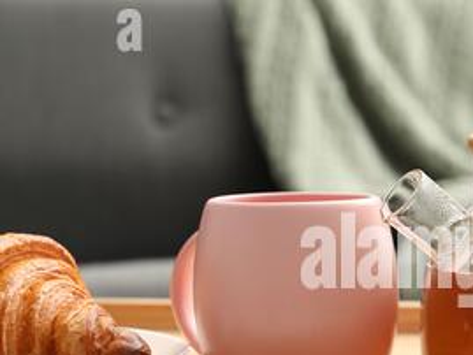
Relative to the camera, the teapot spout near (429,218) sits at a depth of 102.7 centimeters.
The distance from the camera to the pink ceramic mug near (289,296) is 99.2 centimeters.
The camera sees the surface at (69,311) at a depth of 105.0 centimeters.
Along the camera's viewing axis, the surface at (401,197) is 101.8 centimeters out.
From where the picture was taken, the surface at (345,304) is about 99.7 centimeters away.
